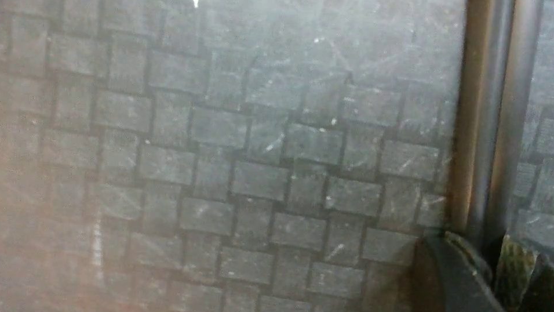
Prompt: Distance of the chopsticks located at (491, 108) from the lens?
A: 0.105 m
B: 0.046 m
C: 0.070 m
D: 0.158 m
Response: A: 0.105 m

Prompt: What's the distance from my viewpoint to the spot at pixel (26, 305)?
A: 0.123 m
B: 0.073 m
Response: A: 0.123 m

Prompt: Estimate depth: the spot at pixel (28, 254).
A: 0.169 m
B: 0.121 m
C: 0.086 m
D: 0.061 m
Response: B: 0.121 m

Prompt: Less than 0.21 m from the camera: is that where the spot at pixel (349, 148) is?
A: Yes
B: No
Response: A: Yes

